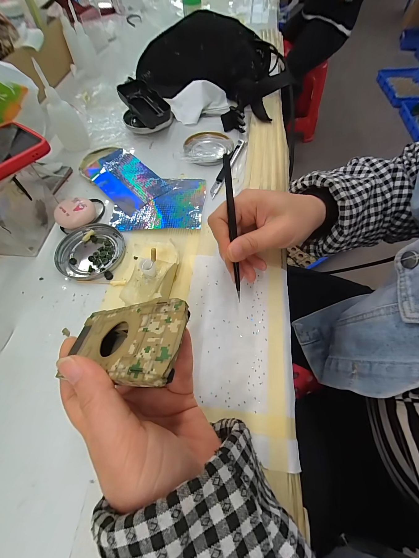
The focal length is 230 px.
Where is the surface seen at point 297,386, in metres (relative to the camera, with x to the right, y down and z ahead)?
(0.187, 0.229, 0.481)

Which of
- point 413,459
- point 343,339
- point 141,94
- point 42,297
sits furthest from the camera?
point 141,94

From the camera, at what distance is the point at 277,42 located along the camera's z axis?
62.1cm

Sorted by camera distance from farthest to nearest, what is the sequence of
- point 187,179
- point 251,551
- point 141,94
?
1. point 141,94
2. point 187,179
3. point 251,551

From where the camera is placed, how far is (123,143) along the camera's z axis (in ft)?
1.266

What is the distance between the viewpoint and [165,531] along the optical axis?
8.9 centimetres

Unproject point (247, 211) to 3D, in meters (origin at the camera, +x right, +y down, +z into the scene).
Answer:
(0.036, -0.063, 0.213)

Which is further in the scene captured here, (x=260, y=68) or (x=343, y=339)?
(x=260, y=68)

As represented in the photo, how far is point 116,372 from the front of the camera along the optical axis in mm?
123

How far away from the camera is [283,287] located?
253 millimetres

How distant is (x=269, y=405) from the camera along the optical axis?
0.195 meters

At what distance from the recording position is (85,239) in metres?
0.286

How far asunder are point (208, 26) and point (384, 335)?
0.596m

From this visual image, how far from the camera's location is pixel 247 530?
9.5 centimetres

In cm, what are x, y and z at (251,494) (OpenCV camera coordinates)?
(1.9, 9.7, 10.3)

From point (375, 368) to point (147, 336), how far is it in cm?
22.9

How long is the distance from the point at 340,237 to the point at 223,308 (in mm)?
145

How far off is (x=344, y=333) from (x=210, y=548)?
0.262 metres

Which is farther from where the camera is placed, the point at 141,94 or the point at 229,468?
the point at 141,94

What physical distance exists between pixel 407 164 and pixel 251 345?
0.304 meters

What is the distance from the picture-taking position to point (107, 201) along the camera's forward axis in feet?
1.047

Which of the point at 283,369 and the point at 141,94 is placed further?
the point at 141,94

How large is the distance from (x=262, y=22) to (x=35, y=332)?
3.750 ft
